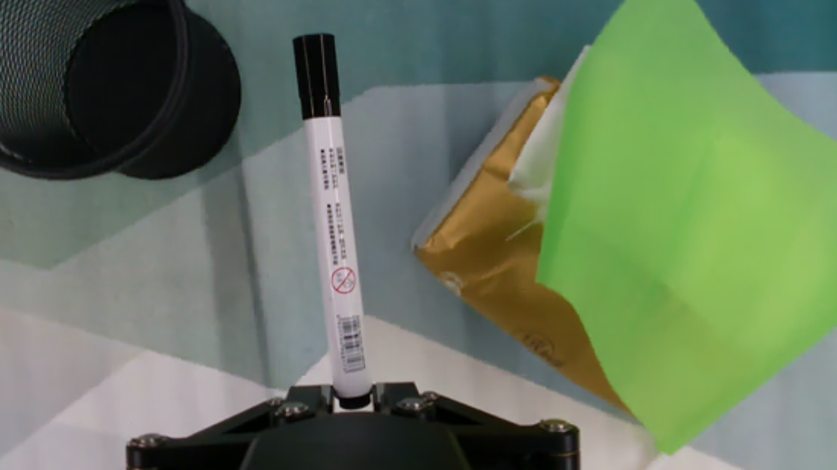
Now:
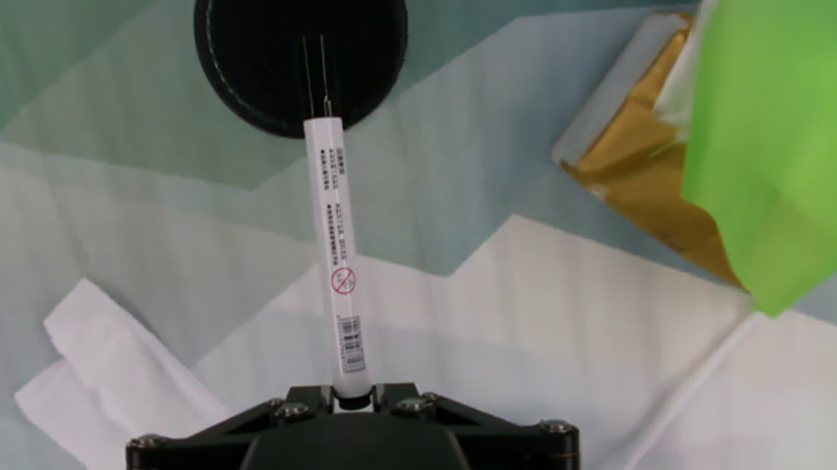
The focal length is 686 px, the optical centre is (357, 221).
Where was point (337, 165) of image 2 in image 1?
moved
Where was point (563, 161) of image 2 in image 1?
[415, 246]
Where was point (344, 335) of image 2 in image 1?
moved
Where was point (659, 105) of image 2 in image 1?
[516, 177]
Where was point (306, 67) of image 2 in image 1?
moved
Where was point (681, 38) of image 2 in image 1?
[542, 102]
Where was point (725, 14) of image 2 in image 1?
[590, 73]
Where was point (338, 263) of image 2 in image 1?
moved
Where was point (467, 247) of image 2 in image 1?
[311, 354]
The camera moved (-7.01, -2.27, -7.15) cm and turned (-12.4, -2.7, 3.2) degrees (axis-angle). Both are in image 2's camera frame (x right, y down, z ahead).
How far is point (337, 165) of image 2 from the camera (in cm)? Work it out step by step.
Same point in image 1: it moved, so can't triangulate
Estimated depth ≈ 17.0 cm
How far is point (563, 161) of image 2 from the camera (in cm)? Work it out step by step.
Same point in image 1: (415, 246)
Lens distortion: small
Without the rotation = (415, 246) rotated by (12.4, 2.7, -3.2) degrees = (446, 92)
Parallax in x = 446 − 563 = -117 px
Pixels from centre = 446 − 357 = 89 px
Depth = (focal length × move right − pixels from centre × move ahead) / parallax = (686 × (-7.01) − 89 × (-7.15)) / (-117) = (-4808.86 − (-636.35)) / (-117) = -4172.51 / (-117) = 35.7 cm
